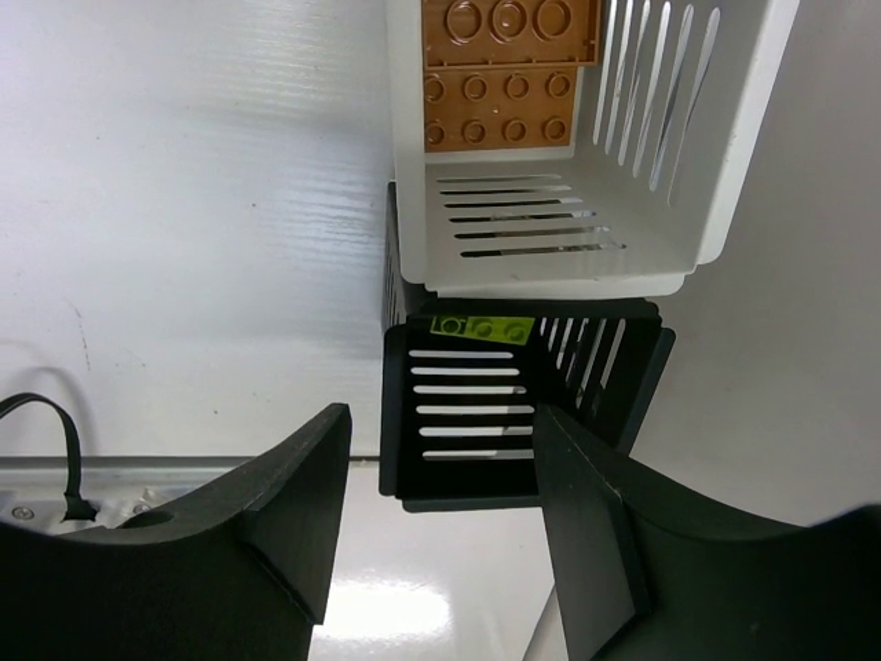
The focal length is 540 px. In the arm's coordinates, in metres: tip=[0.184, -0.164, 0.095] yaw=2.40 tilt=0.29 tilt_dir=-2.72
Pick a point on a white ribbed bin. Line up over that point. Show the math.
White ribbed bin: pixel (613, 214)
Where the gripper would land: (411, 240)
Offset right in the picture ≈ 0.065 m
Offset up in the picture ≈ 0.035 m
Picture right, in the arm's axes = (cos(yaw), sin(yaw)) = (cos(2.40), sin(2.40)) = (-0.737, 0.675)
Picture up, in the arm's axes = (-sin(yaw), cos(yaw)) = (-0.675, -0.737)
Move = offset right × picture right + offset up × picture up = 0.065 × (-0.737, 0.675) + 0.035 × (-0.675, -0.737) = (-0.072, 0.018) m
Goal = tip + move = (0.184, -0.164) + (-0.072, 0.018) = (0.112, -0.146) m
Length of the move = √((-0.072)² + 0.018²) = 0.074 m
Lined up already (within 0.02 m)? 0.074 ≥ 0.02, so no
